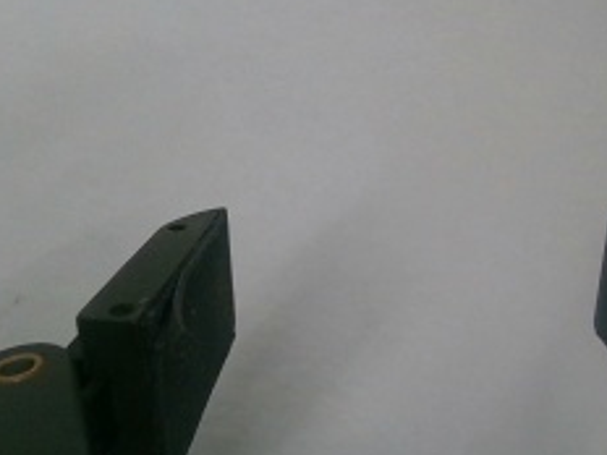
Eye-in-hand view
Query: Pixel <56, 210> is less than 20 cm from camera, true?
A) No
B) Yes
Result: B
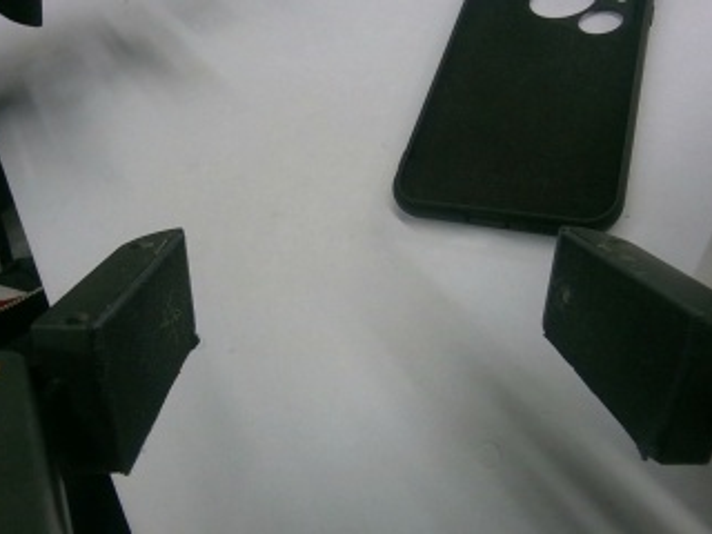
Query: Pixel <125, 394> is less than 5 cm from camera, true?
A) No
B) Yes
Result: A
